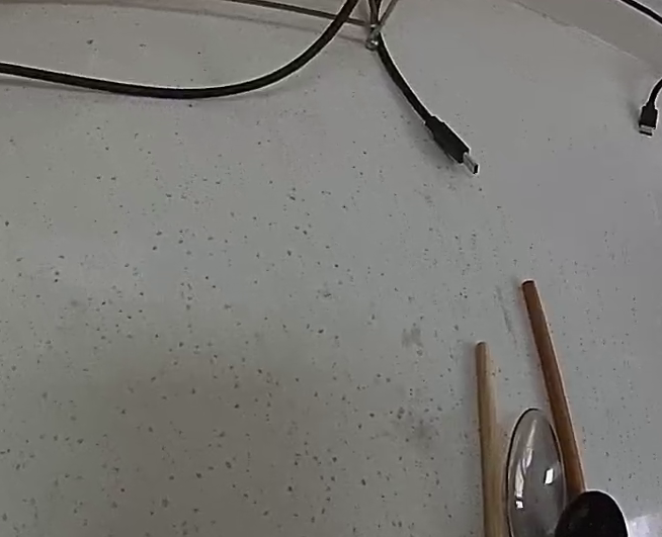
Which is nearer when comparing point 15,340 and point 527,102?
point 15,340

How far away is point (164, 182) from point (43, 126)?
0.05 meters

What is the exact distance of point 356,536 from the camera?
16.4 cm

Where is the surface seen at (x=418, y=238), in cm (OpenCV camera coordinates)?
(3.2, -1.2, 22.9)

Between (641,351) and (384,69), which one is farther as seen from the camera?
(384,69)

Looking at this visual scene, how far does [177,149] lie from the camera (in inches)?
8.41

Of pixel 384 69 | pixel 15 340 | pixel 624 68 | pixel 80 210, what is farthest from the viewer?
pixel 624 68

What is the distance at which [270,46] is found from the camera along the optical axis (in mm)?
259

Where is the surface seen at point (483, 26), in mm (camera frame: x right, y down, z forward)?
(84, -142, 331)

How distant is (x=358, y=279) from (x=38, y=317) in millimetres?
103

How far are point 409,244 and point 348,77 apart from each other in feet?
0.28

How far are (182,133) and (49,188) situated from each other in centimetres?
5.2

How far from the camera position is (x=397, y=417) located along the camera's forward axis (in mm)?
189

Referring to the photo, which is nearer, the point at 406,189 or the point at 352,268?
the point at 352,268

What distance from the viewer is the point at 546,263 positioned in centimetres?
24.8

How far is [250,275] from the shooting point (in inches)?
7.74

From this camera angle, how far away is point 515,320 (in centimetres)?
22.6

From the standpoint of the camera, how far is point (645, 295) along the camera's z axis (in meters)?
0.26

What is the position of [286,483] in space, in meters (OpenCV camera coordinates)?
(-0.013, 0.060, 0.166)

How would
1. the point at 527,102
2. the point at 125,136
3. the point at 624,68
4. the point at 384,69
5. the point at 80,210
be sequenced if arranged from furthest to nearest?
the point at 624,68
the point at 527,102
the point at 384,69
the point at 125,136
the point at 80,210

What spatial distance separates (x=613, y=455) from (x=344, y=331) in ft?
0.38

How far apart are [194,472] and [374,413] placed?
0.192ft

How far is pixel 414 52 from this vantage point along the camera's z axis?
0.29m
